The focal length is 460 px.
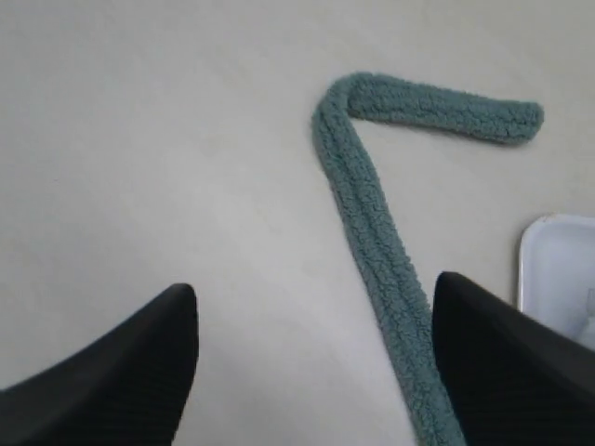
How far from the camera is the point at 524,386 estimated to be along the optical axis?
0.073m

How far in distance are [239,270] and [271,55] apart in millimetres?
184

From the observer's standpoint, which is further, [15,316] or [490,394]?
[15,316]

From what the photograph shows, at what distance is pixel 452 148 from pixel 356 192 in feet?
0.295

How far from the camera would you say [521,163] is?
35.1 cm

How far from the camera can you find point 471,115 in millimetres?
346

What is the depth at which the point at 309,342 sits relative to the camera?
30.0 cm

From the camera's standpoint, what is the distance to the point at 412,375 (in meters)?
0.289

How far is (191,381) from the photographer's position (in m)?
0.109

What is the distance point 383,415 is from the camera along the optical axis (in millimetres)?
287

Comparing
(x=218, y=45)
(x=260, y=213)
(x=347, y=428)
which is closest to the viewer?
(x=347, y=428)

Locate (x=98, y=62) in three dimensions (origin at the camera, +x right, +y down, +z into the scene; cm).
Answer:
(-16.2, -11.5, 37.7)

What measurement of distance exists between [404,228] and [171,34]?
250mm

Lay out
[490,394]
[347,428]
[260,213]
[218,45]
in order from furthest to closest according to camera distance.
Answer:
[218,45]
[260,213]
[347,428]
[490,394]

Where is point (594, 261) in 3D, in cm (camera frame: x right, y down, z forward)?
(20.9, 4.1, 32.5)

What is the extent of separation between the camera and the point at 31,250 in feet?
1.046

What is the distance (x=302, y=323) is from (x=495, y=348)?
22.9 cm

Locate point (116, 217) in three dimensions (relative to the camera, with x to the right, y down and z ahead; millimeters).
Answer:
(-128, 10, 328)

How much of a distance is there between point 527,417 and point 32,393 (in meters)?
0.075

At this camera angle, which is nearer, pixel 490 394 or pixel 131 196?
pixel 490 394

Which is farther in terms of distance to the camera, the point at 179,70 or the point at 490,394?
the point at 179,70

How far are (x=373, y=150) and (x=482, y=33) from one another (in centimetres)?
15.1

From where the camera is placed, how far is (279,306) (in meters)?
0.308
